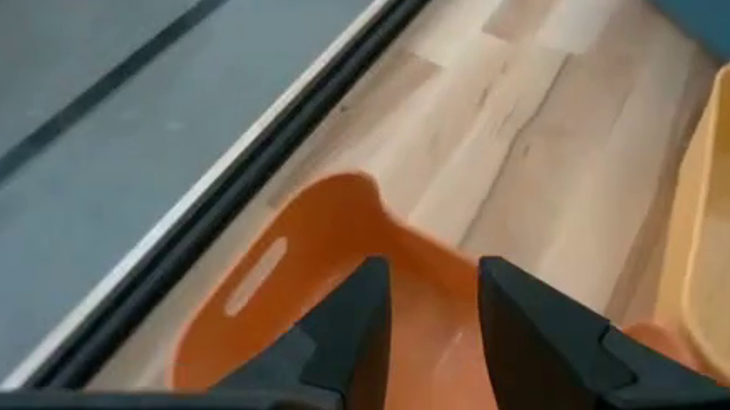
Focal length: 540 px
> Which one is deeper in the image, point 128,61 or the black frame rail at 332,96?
point 128,61
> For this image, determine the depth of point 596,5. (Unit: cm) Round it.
45
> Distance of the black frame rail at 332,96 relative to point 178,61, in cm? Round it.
140
